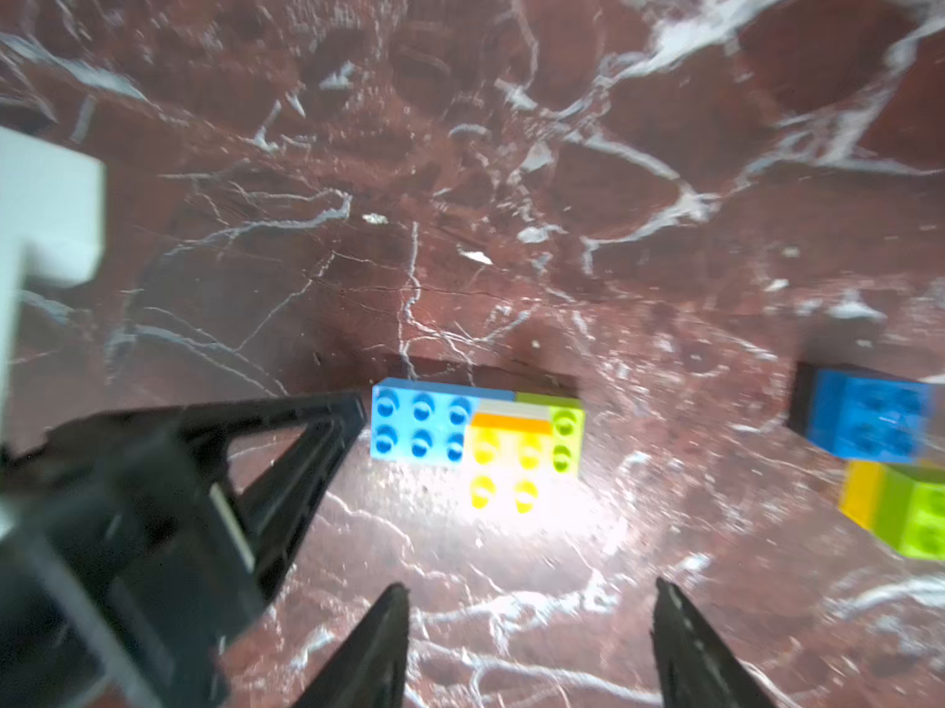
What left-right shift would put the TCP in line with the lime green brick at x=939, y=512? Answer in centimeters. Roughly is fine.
Approximately 17 centimetres to the right.
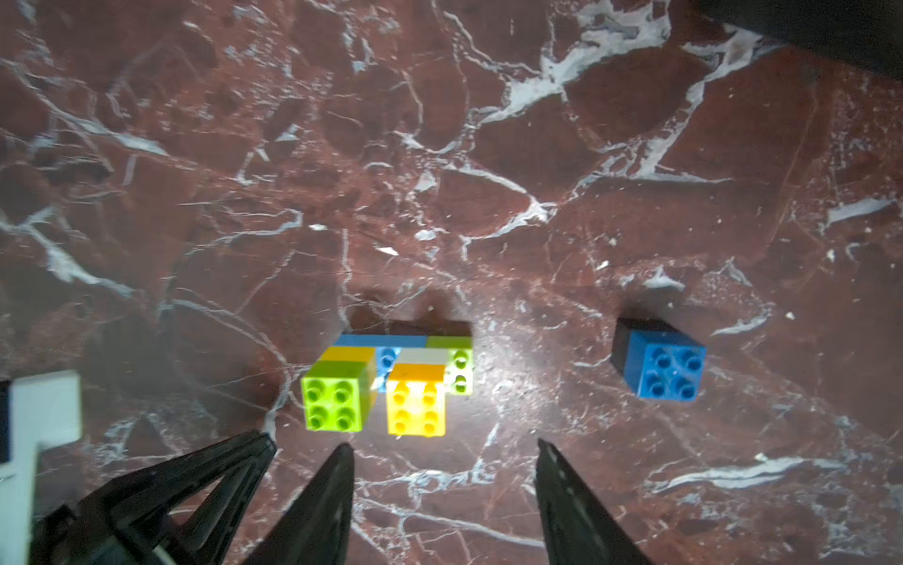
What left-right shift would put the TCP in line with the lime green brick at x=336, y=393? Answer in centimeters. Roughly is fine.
Approximately 6 centimetres to the left.
